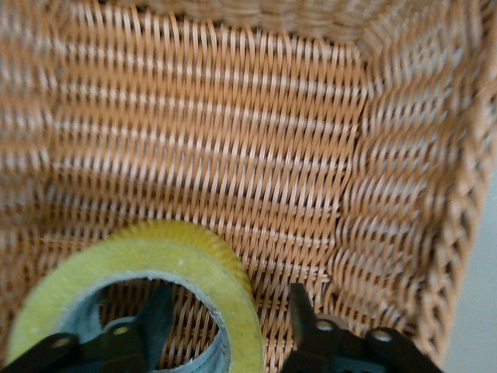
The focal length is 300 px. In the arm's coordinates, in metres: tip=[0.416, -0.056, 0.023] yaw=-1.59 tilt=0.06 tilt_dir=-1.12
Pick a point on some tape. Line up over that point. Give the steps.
Tape: pixel (180, 252)
Where the gripper would land: (230, 297)
Offset right in the image ~ -0.021 m
Offset up in the image ~ 0.034 m
Image right, in the arm's axes = (cos(yaw), sin(yaw)) = (cos(-1.59), sin(-1.59)) = (-0.019, -1.000)
Image up, in the arm's axes = (-sin(yaw), cos(yaw)) = (1.000, -0.019)
Move = offset right * image right + offset up * image up = -0.021 * (-0.019, -1.000) + 0.034 * (1.000, -0.019) = (0.034, 0.020) m
New position = tip + move = (0.416, -0.056) + (0.034, 0.020) = (0.450, -0.036) m
Distance to move = sqrt(0.034**2 + 0.020**2) = 0.039 m
Lined up already (within 0.02 m)? 0.039 >= 0.02, so no
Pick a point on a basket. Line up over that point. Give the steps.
Basket: pixel (318, 131)
Where the gripper would land: (230, 297)
Offset right in the image ~ 0.052 m
Offset up in the image ~ 0.090 m
Image right, in the arm's axes = (cos(yaw), sin(yaw)) = (cos(-1.59), sin(-1.59)) = (-0.019, -1.000)
Image up, in the arm's axes = (-sin(yaw), cos(yaw)) = (1.000, -0.019)
Move = offset right * image right + offset up * image up = 0.052 * (-0.019, -1.000) + 0.090 * (1.000, -0.019) = (0.089, -0.054) m
New position = tip + move = (0.416, -0.056) + (0.089, -0.054) = (0.505, -0.110) m
Distance to move = sqrt(0.089**2 + (-0.054)**2) = 0.104 m
Lined up already (within 0.02 m)? 0.104 >= 0.02, so no
